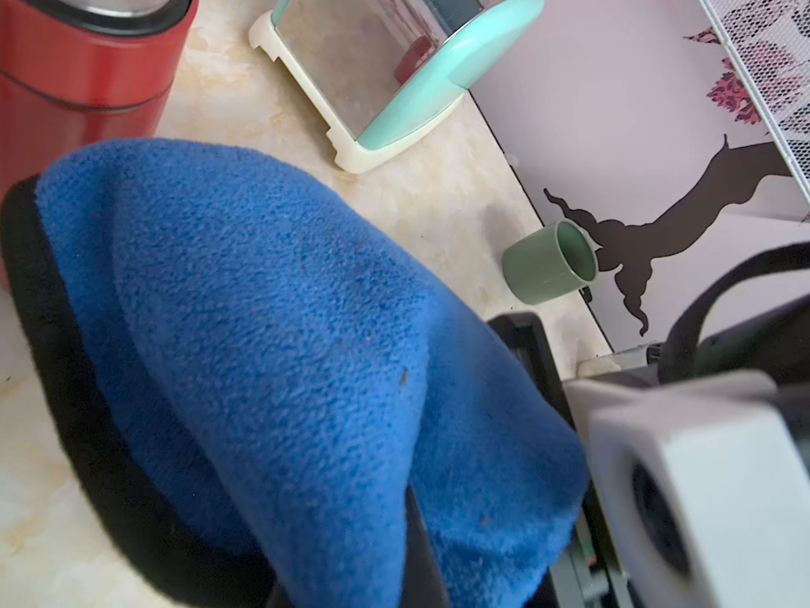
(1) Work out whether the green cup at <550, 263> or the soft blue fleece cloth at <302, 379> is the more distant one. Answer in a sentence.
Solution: In this photo, of the green cup at <550, 263> and the soft blue fleece cloth at <302, 379>, the more distant one is the green cup.
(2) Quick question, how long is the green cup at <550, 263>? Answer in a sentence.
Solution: The span of the green cup at <550, 263> along its longest direction is 10.5 cm.
